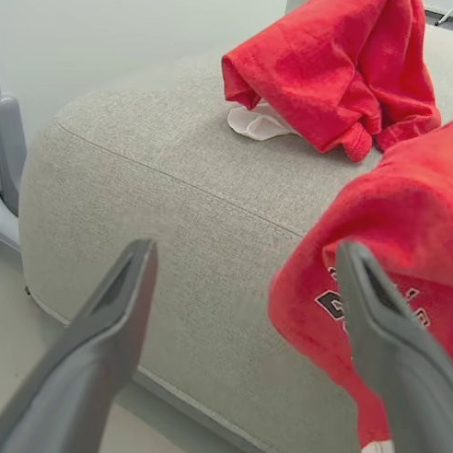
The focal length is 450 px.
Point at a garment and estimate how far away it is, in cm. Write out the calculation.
Position in the image: (332, 66)
Edges: (304, 4), (368, 152)
Apparent span = sqrt((368 - 304)**2 + (152 - 4)**2) = 161 px
Real span ~ 12.8 cm
Distance from the camera = focal length * real span / apparent span = 450 * 12.8 / 161 = 35.8 cm
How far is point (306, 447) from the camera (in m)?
0.386
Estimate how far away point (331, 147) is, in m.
0.374
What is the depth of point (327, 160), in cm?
38.3
